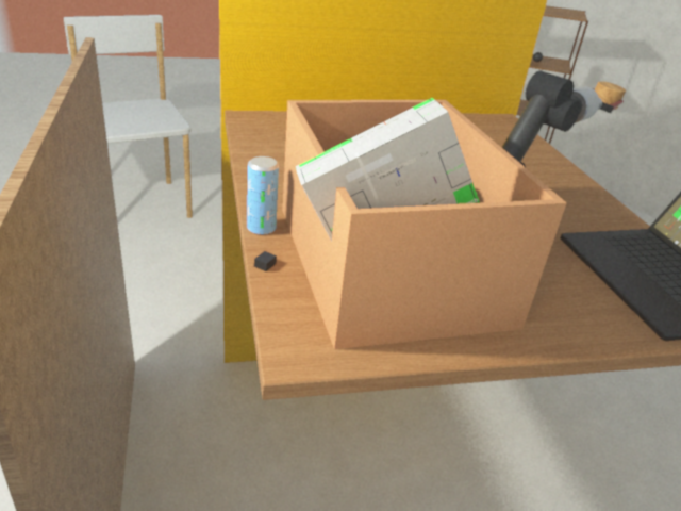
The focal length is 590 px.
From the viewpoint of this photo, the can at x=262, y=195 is 1024 mm away.
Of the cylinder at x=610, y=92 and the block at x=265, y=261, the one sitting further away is the cylinder.
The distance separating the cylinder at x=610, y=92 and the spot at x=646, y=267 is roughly 460 mm.
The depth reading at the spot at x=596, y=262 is 1085 mm.
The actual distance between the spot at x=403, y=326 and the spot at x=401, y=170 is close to 223 mm.
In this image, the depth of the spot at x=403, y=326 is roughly 850 mm.
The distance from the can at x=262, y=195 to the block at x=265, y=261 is 124 mm.
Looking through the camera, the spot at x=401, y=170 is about 780 mm away.
